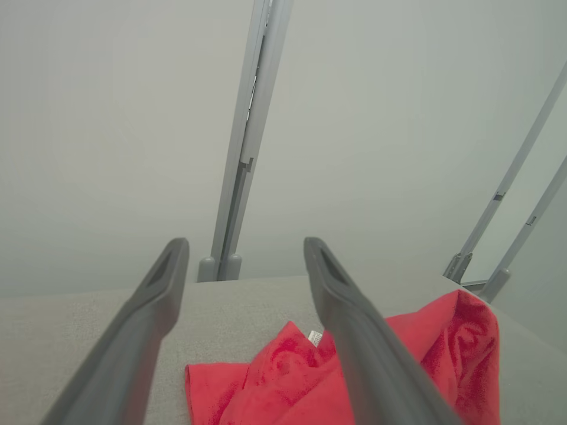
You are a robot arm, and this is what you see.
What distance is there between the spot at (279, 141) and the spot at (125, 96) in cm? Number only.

32.4

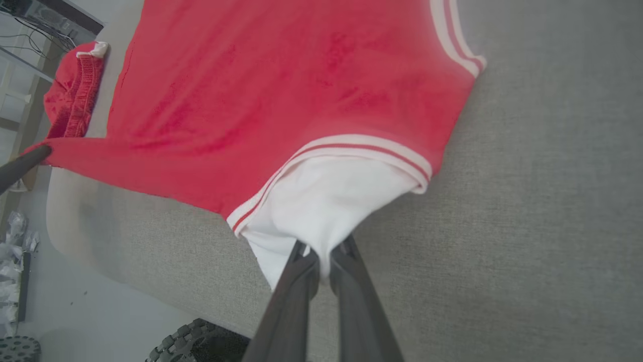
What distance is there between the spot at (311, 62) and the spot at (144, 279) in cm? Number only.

25.1

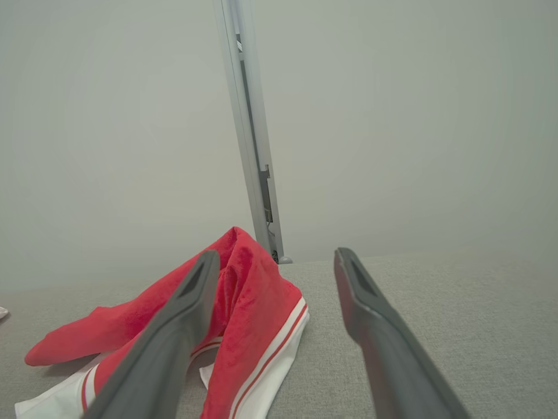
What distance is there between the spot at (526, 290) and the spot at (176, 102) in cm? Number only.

71.8

